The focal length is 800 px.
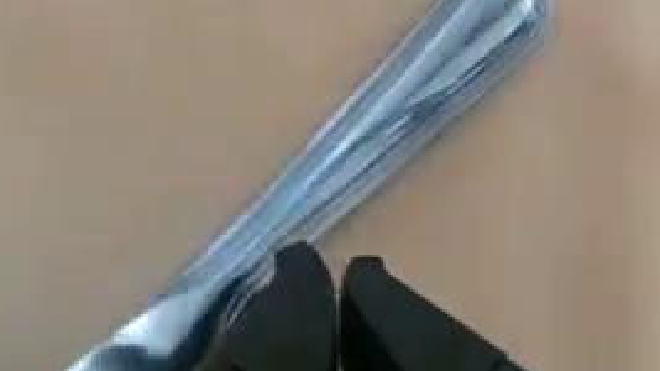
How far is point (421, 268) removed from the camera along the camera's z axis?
0.459 feet

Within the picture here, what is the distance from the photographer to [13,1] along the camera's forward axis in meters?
0.123

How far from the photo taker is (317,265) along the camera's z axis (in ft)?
0.330

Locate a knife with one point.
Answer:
(357,147)

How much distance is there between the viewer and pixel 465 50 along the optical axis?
158 millimetres

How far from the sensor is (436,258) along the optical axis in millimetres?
142

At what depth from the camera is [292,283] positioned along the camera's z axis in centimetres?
9.4

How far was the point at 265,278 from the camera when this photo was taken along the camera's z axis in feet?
0.409

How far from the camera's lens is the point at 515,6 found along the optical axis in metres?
0.165
